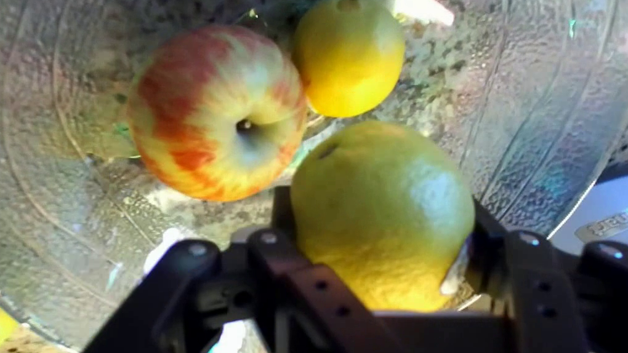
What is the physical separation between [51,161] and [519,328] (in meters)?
0.218

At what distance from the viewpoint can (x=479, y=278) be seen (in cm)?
14.0

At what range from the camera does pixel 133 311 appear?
3.61 inches

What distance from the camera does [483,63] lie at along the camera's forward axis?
301mm

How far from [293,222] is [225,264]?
0.026m

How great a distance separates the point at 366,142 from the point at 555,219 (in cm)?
18.2

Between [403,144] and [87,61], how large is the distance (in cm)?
18.0

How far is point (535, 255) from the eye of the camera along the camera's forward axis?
120 mm

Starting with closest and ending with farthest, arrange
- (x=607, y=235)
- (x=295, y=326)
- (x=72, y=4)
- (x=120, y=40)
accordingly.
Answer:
(x=295, y=326) < (x=72, y=4) < (x=120, y=40) < (x=607, y=235)

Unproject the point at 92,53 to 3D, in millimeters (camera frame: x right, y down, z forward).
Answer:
(-114, -64, 227)

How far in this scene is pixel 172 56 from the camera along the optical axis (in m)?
0.185

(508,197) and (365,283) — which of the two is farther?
(508,197)

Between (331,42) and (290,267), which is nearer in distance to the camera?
(290,267)

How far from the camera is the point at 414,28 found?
0.279 meters

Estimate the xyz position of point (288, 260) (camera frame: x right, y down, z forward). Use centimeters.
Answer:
(-0.7, 2.1, 11.3)

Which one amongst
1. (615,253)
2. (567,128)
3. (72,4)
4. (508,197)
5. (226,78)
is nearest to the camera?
(615,253)

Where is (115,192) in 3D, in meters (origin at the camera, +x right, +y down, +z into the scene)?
(-0.123, 0.010, 0.274)

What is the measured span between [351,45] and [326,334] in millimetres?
162

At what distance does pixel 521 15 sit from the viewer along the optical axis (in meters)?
0.268

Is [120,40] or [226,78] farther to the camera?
[120,40]

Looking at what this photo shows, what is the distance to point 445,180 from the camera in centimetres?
13.0

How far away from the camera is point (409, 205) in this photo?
0.123 m
